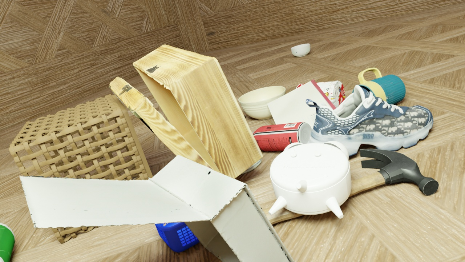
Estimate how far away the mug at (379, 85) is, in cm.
86.0
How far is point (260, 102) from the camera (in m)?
1.01
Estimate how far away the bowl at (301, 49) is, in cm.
182.9
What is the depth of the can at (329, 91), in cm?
95.6
